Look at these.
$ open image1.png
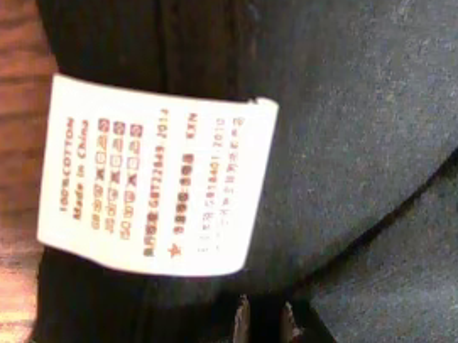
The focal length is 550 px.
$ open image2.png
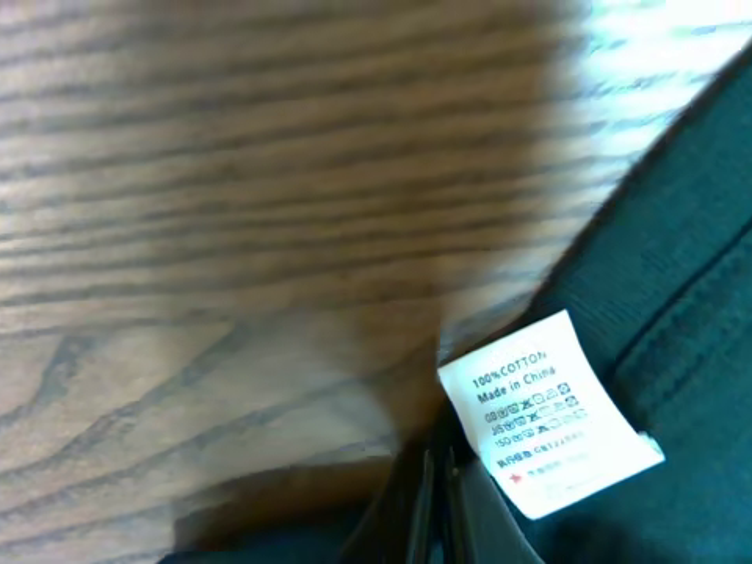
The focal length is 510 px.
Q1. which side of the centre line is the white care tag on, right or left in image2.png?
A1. right

